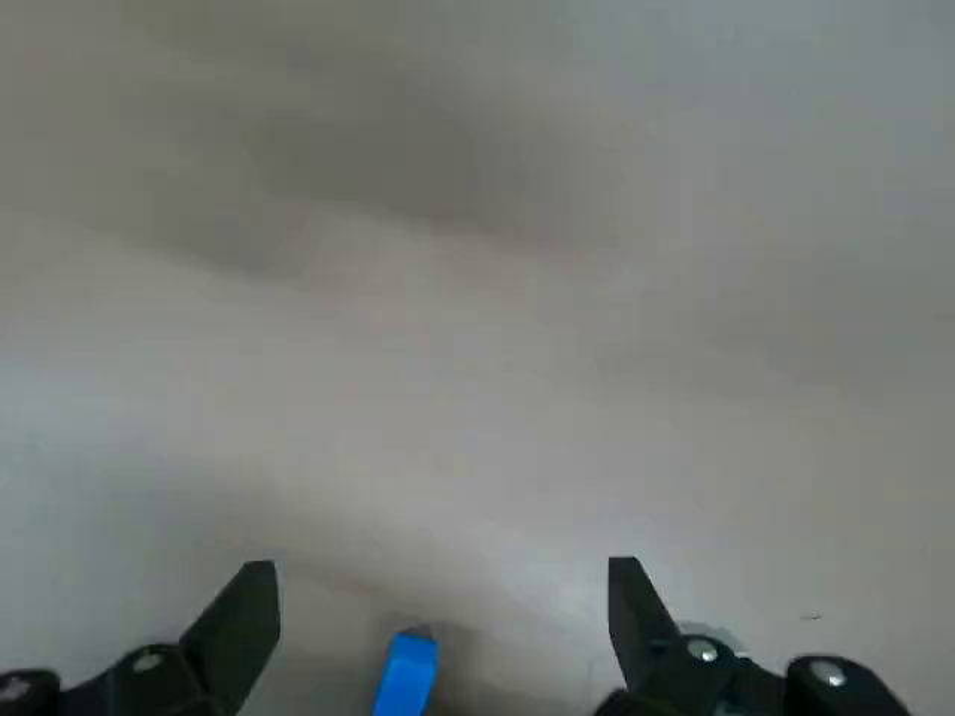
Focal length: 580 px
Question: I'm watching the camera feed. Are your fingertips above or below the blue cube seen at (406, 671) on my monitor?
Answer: above

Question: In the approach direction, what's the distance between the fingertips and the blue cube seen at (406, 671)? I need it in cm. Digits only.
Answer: 7.4

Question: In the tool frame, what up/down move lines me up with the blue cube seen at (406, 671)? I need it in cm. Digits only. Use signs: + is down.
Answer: 8.5

